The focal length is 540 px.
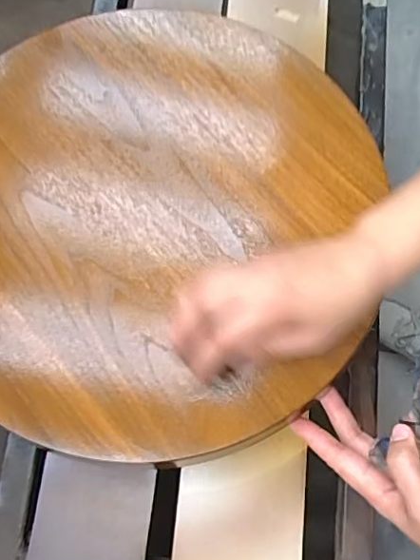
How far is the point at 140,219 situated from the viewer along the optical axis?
0.478 m

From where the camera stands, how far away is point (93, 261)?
47.1 centimetres

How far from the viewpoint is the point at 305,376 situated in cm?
42.1

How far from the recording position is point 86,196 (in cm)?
48.4

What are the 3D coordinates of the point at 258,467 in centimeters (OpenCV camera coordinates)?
(4.6, 17.4, 48.9)

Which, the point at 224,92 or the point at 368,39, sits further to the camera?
the point at 368,39

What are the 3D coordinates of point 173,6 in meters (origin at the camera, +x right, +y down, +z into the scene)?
(-0.040, -0.318, 0.665)

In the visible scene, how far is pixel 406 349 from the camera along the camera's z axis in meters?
1.100

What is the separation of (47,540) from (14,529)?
1.72 inches

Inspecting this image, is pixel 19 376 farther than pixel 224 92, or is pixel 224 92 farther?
pixel 224 92

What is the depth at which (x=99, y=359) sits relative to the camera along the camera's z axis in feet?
1.448

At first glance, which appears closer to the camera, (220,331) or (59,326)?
(220,331)

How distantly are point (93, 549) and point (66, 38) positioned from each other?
45.6 centimetres

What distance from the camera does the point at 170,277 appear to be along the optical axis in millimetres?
468

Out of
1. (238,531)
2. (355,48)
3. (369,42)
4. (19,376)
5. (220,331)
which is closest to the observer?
(220,331)

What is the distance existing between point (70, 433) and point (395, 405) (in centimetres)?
92.5

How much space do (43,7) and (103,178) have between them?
2.112 ft

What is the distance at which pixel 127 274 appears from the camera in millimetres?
468

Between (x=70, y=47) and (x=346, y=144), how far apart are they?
0.263m

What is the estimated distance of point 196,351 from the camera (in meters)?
0.390

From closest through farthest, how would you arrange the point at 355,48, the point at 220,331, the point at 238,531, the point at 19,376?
the point at 220,331 < the point at 19,376 < the point at 238,531 < the point at 355,48

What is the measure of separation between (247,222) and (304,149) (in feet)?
0.281

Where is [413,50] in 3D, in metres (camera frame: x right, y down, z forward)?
(0.525, -0.582, 1.399)
